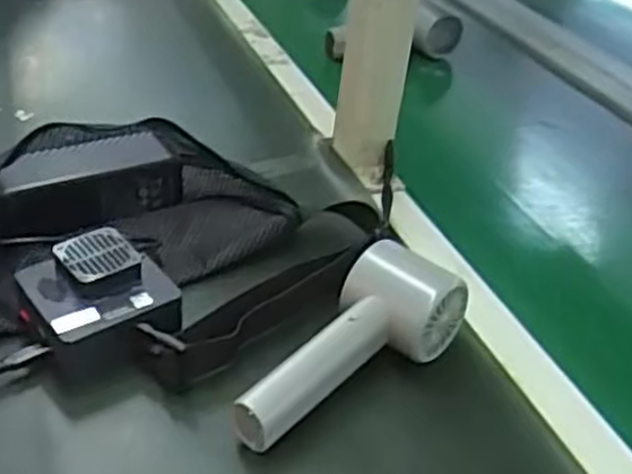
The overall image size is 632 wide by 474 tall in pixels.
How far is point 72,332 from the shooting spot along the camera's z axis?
1.506ft

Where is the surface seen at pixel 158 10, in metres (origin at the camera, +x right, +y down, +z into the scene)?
(-0.193, -0.277, 1.012)

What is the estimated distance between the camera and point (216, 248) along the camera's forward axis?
1.855ft

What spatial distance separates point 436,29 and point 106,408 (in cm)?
62.6

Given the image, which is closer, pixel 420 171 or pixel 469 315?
pixel 469 315

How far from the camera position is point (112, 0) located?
1.035m

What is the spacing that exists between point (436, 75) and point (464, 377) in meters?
0.522

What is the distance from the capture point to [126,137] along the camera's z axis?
22.95 inches

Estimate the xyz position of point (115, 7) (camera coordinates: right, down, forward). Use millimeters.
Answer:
(-248, -285, 1023)

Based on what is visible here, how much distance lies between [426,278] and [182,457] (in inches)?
6.61

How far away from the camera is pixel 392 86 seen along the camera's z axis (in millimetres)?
658

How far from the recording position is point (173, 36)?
946mm

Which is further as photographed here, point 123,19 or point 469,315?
point 123,19

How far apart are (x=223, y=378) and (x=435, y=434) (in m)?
0.122

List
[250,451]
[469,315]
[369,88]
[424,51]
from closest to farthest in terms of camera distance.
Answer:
[250,451] < [469,315] < [369,88] < [424,51]

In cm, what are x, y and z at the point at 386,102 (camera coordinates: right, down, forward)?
(5.5, -10.7, 66.2)

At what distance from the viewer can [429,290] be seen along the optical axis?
1.533ft

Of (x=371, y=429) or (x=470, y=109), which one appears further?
(x=470, y=109)

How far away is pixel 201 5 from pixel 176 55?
0.160 m

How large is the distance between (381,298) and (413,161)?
21.76 inches

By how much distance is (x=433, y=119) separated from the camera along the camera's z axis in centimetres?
98.4

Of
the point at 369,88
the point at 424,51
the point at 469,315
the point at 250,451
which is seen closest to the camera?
the point at 250,451

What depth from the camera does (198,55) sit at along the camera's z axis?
89.0 centimetres
